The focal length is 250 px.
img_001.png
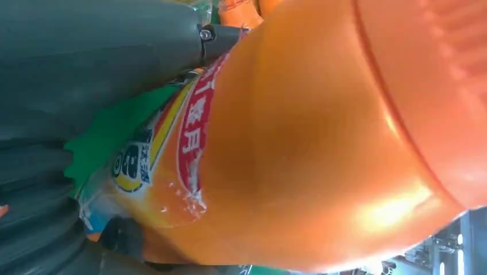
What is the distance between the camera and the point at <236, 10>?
33.6 cm

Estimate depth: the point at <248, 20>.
34.3 cm

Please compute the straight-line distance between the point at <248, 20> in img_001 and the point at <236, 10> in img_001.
2.0 cm

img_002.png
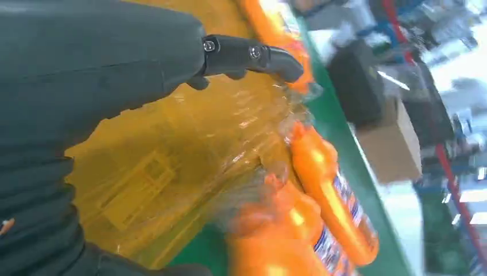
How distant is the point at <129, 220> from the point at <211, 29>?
29.1 cm

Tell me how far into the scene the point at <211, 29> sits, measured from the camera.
37.1 cm

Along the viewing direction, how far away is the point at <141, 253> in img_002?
20.5 cm

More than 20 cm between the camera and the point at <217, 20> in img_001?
yes

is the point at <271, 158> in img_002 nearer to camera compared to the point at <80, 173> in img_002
no

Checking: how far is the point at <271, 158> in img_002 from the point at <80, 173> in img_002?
25.8 cm

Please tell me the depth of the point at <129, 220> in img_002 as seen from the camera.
20.7 cm

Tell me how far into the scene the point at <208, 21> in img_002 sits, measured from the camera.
37.1 cm

